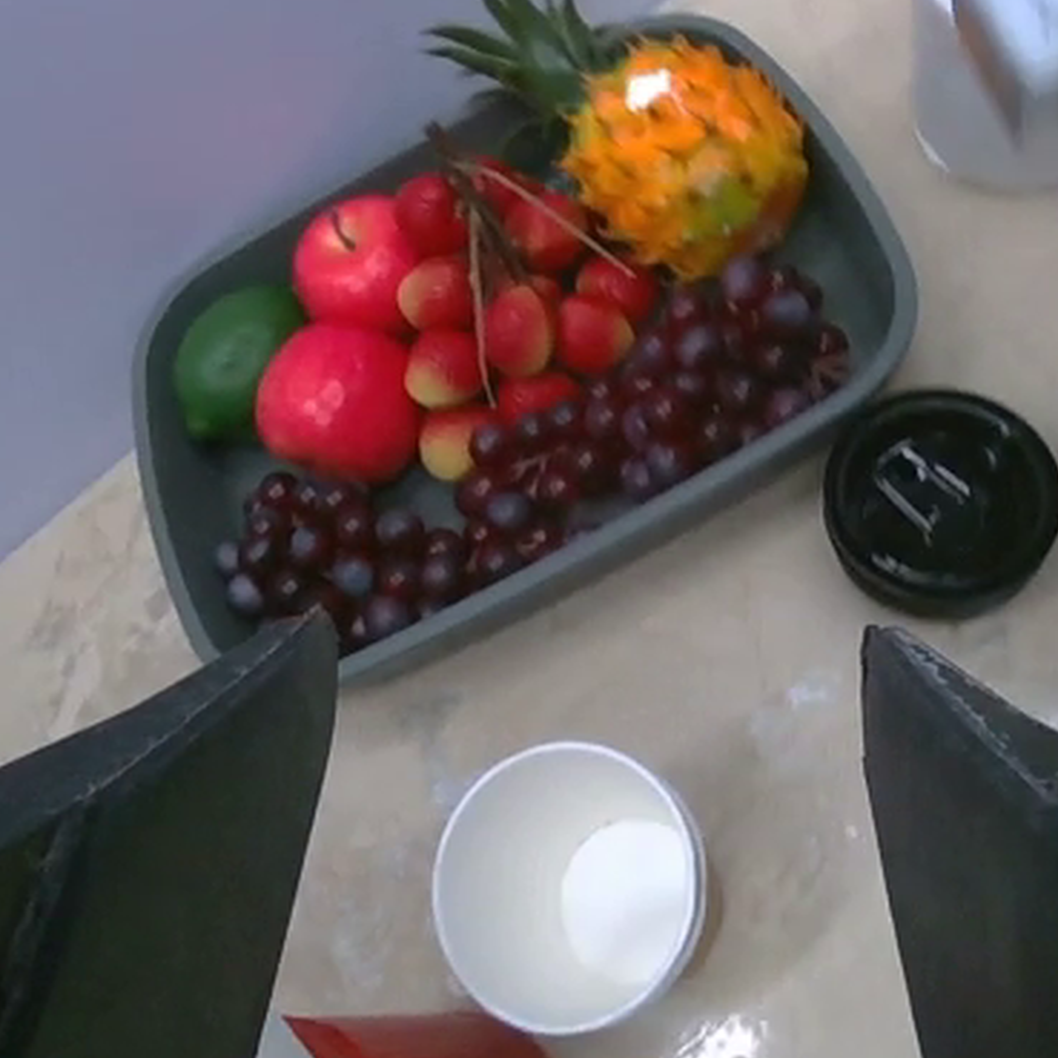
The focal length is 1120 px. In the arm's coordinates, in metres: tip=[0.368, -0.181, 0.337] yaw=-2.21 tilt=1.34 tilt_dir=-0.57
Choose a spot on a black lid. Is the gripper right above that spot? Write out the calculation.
Black lid: pixel (939, 488)
Spot straight below the gripper: (864, 918)
Gap right in the picture ≈ 0.047 m
Gap up in the picture ≈ 0.156 m
Picture right, in the arm's axes = (cos(yaw), sin(yaw)) = (cos(-2.21), sin(-2.21)) = (-0.597, -0.803)
Picture up, in the arm's axes = (-sin(yaw), cos(yaw)) = (0.803, -0.597)
Move = gap right × picture right + gap up × picture up = 0.047 × (-0.597, -0.803) + 0.156 × (0.803, -0.597) = (0.097, -0.131) m
New position = tip + move = (0.368, -0.181) + (0.097, -0.131) = (0.465, -0.312) m
Length of the move = √(0.097² + (-0.131)²) = 0.163 m
Lined up (within 0.02 m)? 0.163 ≥ 0.02, so no
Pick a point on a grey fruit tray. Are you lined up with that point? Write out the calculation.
Grey fruit tray: pixel (844, 242)
Spot straight below the gripper: (864, 918)
Gap right in the picture ≈ 0.020 m
Gap up in the picture ≈ 0.294 m
Picture right, in the arm's axes = (cos(yaw), sin(yaw)) = (cos(-2.21), sin(-2.21)) = (-0.597, -0.803)
Picture up, in the arm's axes = (-sin(yaw), cos(yaw)) = (0.803, -0.597)
Move = gap right × picture right + gap up × picture up = 0.020 × (-0.597, -0.803) + 0.294 × (0.803, -0.597) = (0.224, -0.192) m
New position = tip + move = (0.368, -0.181) + (0.224, -0.192) = (0.592, -0.373) m
Length of the move = √(0.224² + (-0.192)²) = 0.295 m
Lined up (within 0.02 m)? 0.295 ≥ 0.02, so no
